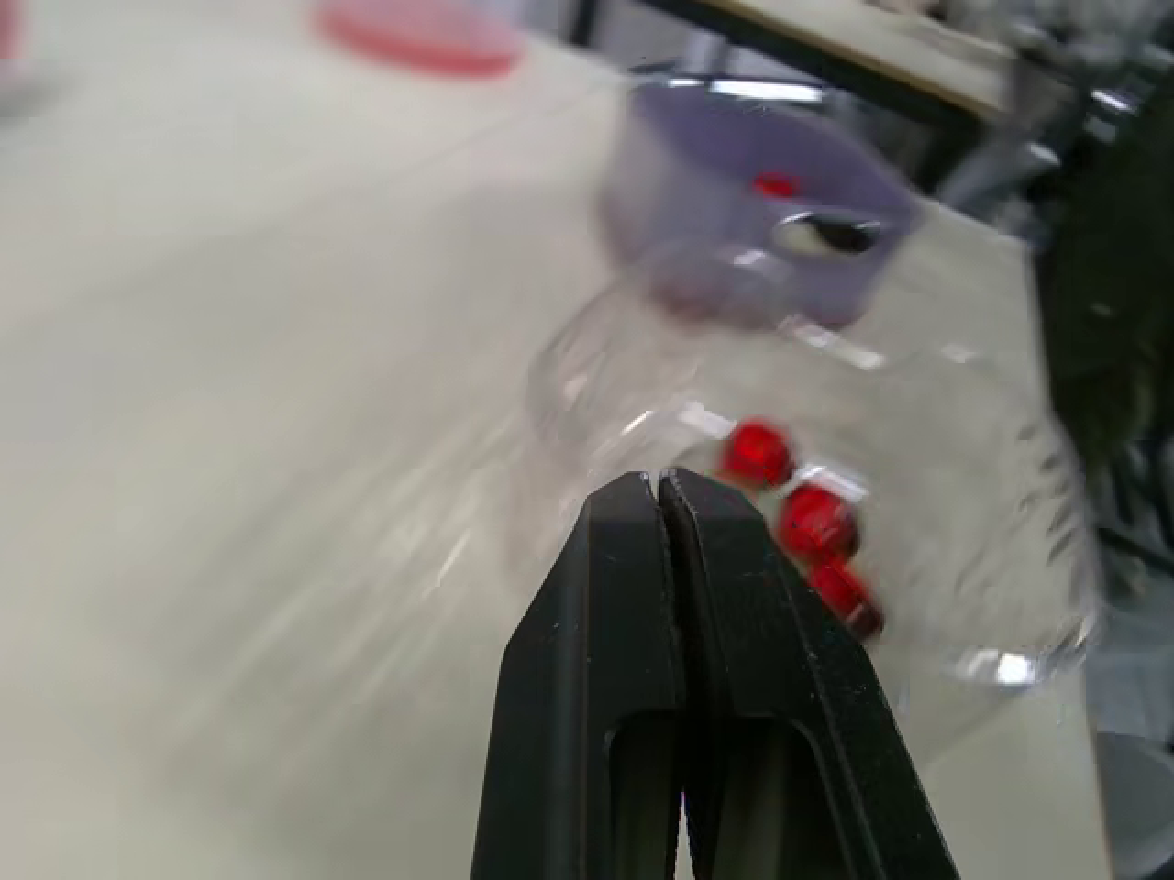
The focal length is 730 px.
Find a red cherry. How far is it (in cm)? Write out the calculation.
Position in the image: (756, 457)
Opposite edges: (723, 453), (789, 453)
Apparent size = 789 - 723 = 66 px
Physical size ≈ 2.6 cm
Distance = focal length × physical size / apparent size = 730 × 2.6 / 66 = 28.8 cm
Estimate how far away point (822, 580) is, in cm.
25.0
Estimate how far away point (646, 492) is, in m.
0.086
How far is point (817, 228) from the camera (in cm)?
34.7
